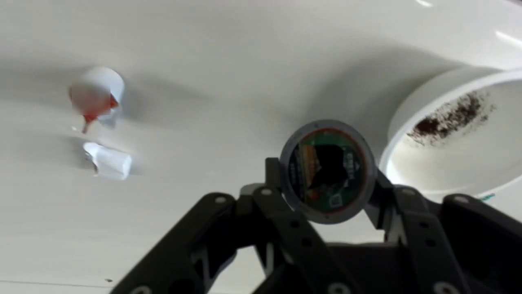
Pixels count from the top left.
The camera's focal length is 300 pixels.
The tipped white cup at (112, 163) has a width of 28 millimetres.
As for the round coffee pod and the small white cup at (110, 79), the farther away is the small white cup.
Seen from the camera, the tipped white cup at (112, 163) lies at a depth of 285 millimetres.
